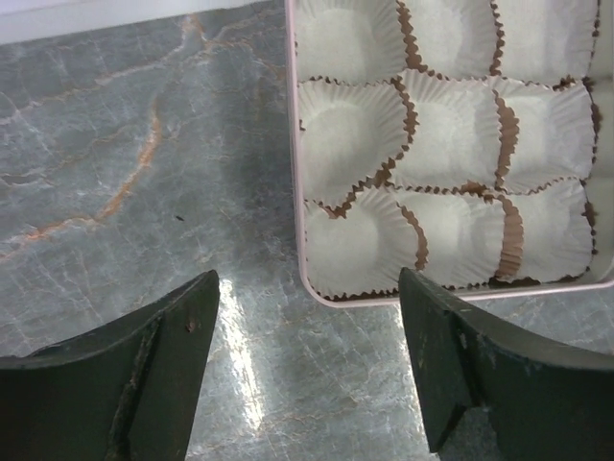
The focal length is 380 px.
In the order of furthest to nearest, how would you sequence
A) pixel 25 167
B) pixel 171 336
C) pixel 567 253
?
pixel 567 253 → pixel 25 167 → pixel 171 336

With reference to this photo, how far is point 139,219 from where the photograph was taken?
9.31 inches

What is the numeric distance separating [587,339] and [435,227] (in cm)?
14.6

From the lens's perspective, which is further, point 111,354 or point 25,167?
point 25,167

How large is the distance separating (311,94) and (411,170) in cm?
7.9

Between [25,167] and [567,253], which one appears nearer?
[25,167]

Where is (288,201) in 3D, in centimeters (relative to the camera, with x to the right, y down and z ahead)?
(-1.5, -2.0, 24.2)

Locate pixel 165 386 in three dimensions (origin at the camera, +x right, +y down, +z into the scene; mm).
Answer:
(-37, 39, 95)

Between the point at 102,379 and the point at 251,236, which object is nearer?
the point at 102,379

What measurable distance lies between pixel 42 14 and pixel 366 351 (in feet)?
0.952

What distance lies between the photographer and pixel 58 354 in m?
0.070

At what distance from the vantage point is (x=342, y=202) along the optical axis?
238 mm

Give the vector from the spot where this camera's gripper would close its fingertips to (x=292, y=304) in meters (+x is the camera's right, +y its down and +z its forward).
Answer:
(-0.012, 0.029, 0.098)

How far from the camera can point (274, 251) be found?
0.244 m

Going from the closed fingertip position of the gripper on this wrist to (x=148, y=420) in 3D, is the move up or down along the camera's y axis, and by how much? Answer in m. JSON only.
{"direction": "down", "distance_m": 0.024}

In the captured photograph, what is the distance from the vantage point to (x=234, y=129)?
0.779 ft

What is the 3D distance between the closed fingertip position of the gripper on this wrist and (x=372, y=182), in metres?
0.101

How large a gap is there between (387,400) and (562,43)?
0.878 ft

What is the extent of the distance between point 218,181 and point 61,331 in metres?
0.139

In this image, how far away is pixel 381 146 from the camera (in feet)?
0.786

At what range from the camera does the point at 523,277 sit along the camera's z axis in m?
0.237

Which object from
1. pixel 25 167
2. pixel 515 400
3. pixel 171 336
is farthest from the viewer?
pixel 25 167

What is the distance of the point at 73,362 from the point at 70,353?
1.0 centimetres

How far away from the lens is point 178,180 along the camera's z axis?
0.777 feet

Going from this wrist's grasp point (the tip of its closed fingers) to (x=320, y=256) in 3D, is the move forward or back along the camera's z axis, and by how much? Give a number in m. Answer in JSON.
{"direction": "forward", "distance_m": 0.093}

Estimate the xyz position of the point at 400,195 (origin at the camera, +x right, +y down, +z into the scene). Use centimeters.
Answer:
(5.4, -2.2, 22.9)

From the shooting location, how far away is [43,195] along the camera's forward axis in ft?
0.760
